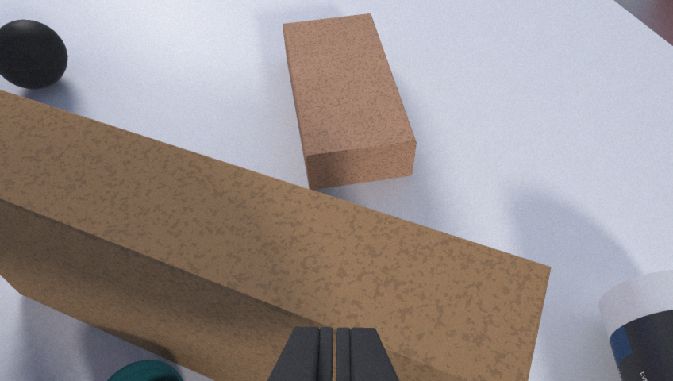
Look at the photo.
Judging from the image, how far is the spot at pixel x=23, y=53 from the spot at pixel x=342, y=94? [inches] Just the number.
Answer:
7.1
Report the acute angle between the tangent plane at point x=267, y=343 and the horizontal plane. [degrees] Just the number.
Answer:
90
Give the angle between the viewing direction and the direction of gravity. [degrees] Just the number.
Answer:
38
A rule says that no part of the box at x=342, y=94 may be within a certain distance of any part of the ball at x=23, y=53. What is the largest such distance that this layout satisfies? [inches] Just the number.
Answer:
5.1
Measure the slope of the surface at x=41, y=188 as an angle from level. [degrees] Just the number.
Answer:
0
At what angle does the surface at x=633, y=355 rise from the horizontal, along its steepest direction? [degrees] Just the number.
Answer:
72
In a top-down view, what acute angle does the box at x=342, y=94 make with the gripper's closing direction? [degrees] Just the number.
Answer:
80
